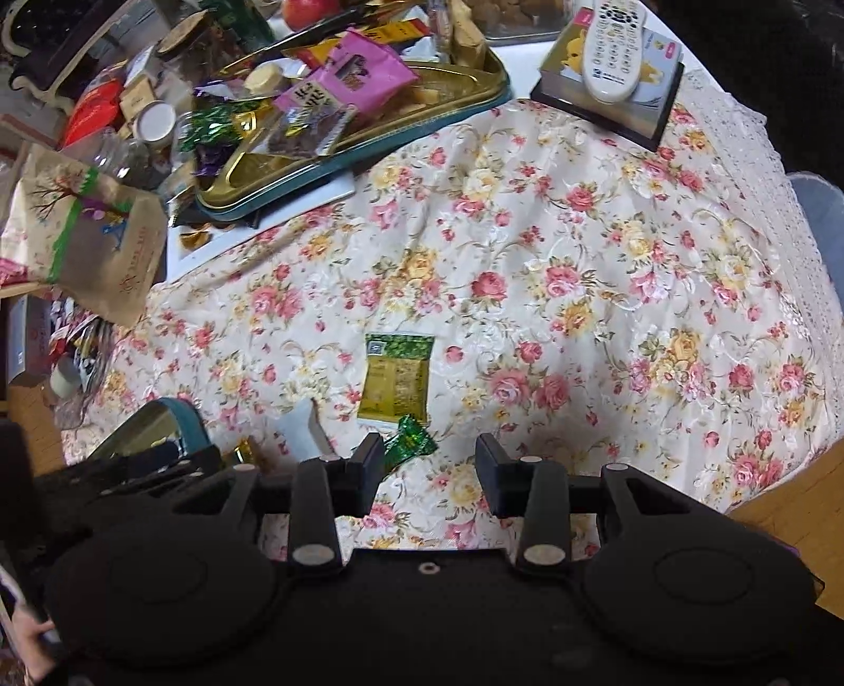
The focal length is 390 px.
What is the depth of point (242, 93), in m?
0.262
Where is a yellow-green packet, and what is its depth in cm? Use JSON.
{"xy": [399, 378], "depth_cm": 27.6}
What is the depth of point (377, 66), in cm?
26.0
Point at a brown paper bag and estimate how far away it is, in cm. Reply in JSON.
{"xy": [106, 237], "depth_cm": 29.3}
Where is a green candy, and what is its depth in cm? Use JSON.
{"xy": [414, 440], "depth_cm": 27.3}
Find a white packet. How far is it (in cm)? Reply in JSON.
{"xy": [306, 430], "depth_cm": 28.1}
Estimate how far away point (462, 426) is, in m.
0.274
